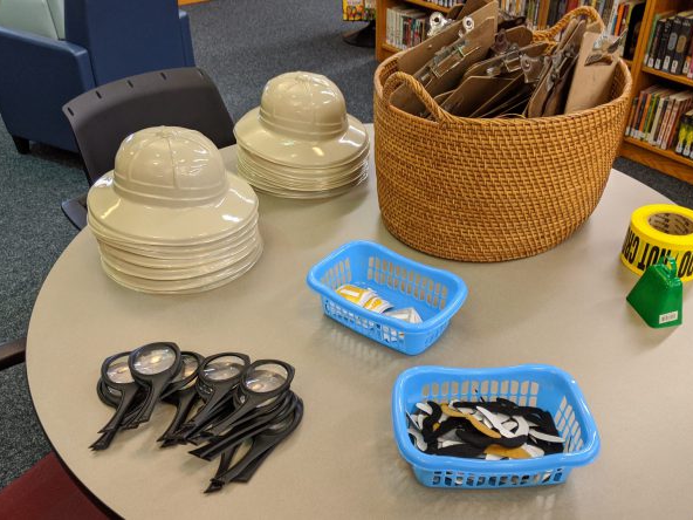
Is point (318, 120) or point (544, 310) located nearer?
point (544, 310)

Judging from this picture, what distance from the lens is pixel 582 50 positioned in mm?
1034

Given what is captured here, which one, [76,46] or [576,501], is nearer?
[576,501]

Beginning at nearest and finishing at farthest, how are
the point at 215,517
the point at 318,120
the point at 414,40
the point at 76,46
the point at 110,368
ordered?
the point at 215,517
the point at 110,368
the point at 318,120
the point at 76,46
the point at 414,40

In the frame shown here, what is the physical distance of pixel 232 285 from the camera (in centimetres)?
113

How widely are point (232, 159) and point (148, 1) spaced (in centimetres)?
168

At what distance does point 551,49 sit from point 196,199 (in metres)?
0.74

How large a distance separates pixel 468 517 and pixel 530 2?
3.14 m

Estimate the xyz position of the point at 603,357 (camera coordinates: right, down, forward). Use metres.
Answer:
(0.39, 0.15, 0.96)

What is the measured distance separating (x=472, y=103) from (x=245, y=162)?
20.1 inches

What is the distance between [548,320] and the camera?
1.04 metres

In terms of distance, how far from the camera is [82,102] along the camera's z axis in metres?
1.54

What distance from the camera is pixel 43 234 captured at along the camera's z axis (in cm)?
261

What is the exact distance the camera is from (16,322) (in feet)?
7.08

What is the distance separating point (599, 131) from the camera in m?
1.03

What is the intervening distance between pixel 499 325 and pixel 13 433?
4.79 feet

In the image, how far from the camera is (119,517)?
763 millimetres

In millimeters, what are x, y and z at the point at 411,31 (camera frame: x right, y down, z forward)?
(417, -1467, 4053)

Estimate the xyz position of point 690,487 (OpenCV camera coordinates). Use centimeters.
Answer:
(43, 28, 78)

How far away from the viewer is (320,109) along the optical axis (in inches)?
49.6

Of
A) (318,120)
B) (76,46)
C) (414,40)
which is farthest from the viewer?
(414,40)

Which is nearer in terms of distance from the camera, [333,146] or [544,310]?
[544,310]

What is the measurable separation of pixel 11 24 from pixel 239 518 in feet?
12.1
